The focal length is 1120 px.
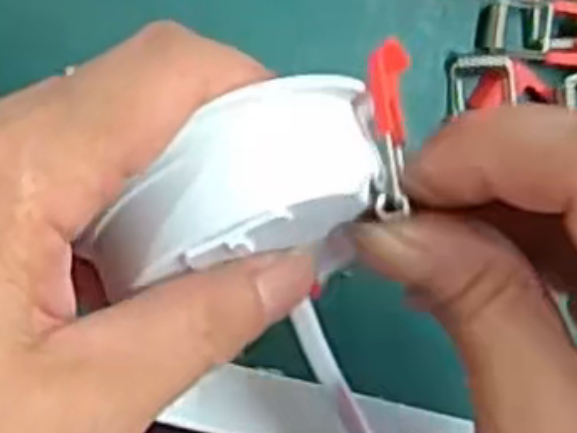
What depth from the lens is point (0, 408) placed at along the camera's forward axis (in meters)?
0.187

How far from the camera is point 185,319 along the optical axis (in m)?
0.210

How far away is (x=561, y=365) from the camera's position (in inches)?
8.71

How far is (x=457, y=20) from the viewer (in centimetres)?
32.9

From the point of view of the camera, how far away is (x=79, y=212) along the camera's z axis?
193 mm

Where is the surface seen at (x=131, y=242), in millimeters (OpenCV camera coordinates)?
(-31, 5, 217)

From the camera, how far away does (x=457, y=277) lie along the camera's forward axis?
0.744 feet

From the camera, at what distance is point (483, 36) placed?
1.081 ft

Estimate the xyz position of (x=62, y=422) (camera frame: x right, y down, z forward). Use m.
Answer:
(-0.039, 0.036, 0.191)

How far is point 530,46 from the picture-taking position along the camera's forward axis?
33.4 cm

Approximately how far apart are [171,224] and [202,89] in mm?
27

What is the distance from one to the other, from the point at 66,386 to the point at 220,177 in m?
0.048

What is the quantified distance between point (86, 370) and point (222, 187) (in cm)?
4.3

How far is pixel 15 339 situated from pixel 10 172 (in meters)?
0.029

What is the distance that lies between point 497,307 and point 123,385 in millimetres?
76

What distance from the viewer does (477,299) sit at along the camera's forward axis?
0.743ft

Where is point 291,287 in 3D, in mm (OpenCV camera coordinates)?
(0, 14, 229)

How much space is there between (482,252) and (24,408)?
0.311 feet
